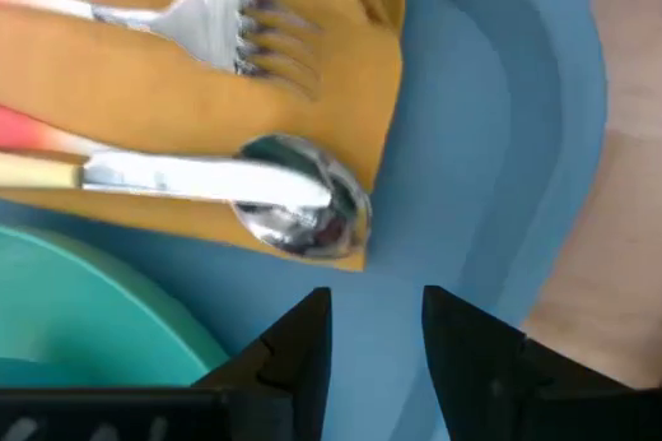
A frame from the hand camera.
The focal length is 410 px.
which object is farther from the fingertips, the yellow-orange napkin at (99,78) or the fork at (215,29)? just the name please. yellow-orange napkin
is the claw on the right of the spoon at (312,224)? yes
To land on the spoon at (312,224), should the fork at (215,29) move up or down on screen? down
